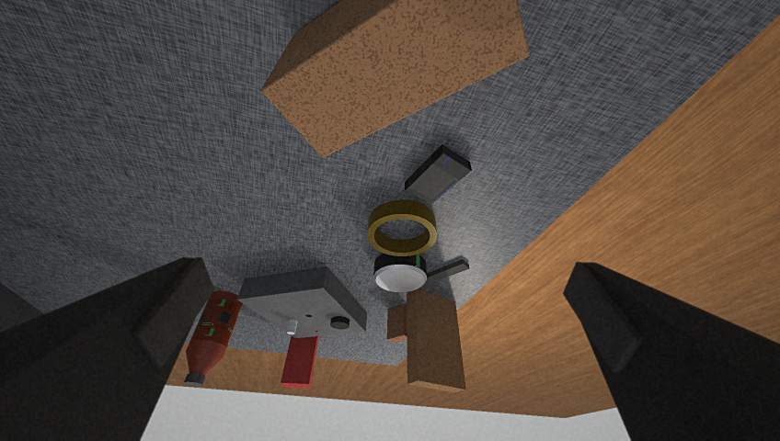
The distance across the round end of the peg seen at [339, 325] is 3.6 cm.
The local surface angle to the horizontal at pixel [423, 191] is 0°.
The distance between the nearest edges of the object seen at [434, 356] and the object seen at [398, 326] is 3.9 cm.
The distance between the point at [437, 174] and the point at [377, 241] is 14.2 cm.
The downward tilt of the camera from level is 40°.
